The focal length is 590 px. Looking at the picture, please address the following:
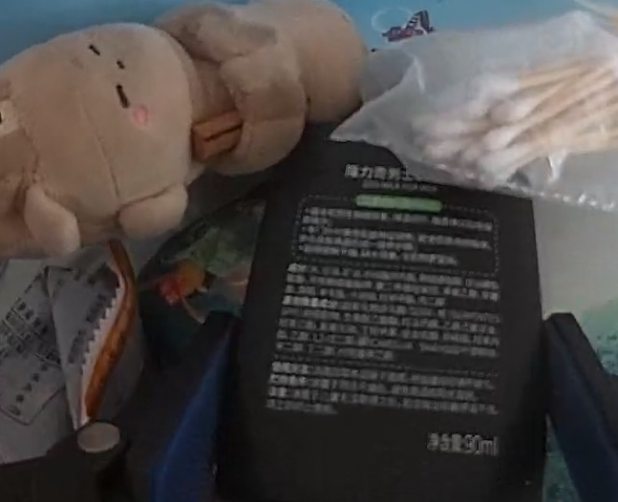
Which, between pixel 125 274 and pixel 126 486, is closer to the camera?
pixel 126 486

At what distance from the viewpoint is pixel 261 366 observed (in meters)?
0.106

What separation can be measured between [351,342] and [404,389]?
1.3cm

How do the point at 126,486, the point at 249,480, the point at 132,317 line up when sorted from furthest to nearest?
the point at 132,317, the point at 249,480, the point at 126,486

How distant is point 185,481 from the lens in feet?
0.279

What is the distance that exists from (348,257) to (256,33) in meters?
0.053

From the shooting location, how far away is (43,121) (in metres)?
0.100

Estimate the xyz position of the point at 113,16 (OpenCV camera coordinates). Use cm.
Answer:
(-5.2, -5.8, 13.6)

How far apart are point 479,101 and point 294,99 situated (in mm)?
39

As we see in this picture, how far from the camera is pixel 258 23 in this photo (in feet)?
0.404

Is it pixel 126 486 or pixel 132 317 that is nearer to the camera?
pixel 126 486

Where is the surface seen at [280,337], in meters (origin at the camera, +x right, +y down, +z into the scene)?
(-0.005, 0.016, 0.107)

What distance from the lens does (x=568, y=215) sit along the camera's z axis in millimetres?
138

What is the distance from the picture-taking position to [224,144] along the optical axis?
12.2 cm

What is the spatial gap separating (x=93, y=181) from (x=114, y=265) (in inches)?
1.02

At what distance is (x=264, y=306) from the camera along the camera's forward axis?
0.363ft

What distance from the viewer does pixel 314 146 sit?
0.421 feet

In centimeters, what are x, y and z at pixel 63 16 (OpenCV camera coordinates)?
(-6.4, -5.6, 13.1)

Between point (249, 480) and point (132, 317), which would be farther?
point (132, 317)

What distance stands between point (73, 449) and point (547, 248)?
0.113 metres

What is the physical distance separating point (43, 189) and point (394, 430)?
0.076m

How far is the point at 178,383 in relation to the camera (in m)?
0.095

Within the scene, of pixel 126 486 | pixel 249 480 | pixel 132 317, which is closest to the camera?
pixel 126 486
